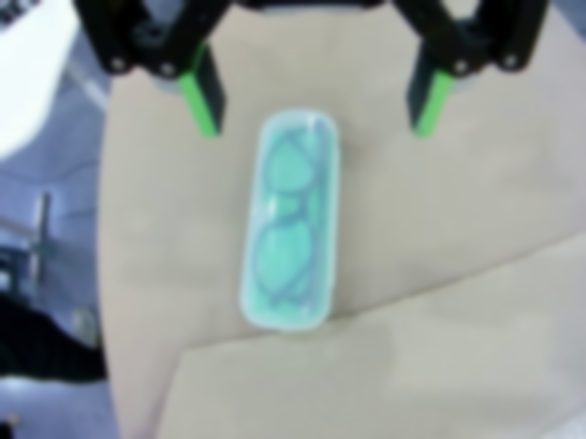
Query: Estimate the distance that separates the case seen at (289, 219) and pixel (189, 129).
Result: Estimated: 14.5 cm.
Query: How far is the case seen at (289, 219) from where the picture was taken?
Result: Looks like 22.4 cm.
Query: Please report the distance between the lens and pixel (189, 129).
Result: Depth: 29.5 cm.
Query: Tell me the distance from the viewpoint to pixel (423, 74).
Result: 10.5 cm from the camera.
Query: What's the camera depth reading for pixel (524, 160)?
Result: It's 23.3 cm away.
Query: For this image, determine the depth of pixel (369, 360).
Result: I'd say 17.3 cm.
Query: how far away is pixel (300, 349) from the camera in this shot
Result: Close to 19.9 cm.
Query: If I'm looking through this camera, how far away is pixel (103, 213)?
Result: Looks like 28.3 cm.
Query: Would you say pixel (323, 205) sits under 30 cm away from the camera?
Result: Yep
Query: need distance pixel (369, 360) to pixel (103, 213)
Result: That's roughly 26.5 cm.
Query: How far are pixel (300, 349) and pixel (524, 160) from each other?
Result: Best guess: 23.8 cm.
